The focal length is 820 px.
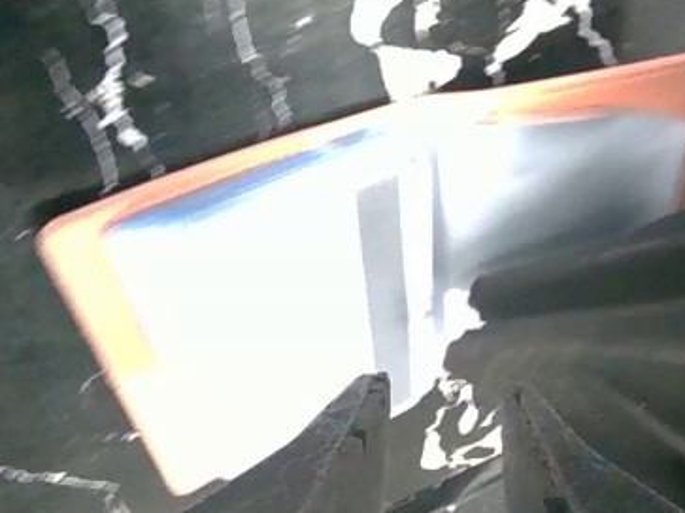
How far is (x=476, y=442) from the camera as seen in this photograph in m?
0.308

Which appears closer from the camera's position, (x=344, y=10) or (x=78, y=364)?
(x=344, y=10)

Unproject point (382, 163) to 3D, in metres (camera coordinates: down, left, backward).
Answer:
(-0.021, -0.010, -0.186)

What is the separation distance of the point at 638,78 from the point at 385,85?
0.229 ft

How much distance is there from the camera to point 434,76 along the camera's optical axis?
186 mm

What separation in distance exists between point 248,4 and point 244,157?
0.110ft

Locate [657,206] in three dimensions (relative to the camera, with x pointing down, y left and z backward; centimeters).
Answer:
(-1.5, -9.2, -22.8)

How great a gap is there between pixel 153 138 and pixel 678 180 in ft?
0.476

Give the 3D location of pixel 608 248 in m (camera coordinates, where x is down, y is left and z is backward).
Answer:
(-0.002, -0.065, -0.191)

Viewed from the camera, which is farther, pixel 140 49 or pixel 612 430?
pixel 612 430

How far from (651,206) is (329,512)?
0.173 meters

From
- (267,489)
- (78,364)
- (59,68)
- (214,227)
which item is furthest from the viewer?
(78,364)

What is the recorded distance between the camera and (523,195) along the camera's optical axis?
0.680ft

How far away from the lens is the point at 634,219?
228 mm

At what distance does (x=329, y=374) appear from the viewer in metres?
0.220

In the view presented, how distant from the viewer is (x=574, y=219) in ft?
0.719

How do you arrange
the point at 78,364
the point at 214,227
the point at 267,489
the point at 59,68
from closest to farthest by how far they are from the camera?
the point at 267,489 < the point at 59,68 < the point at 214,227 < the point at 78,364

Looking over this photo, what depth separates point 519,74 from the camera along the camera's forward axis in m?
0.195

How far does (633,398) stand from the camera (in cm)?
17.9

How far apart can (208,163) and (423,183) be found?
4.9 centimetres

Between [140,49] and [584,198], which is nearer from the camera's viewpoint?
[140,49]

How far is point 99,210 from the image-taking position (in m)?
0.173
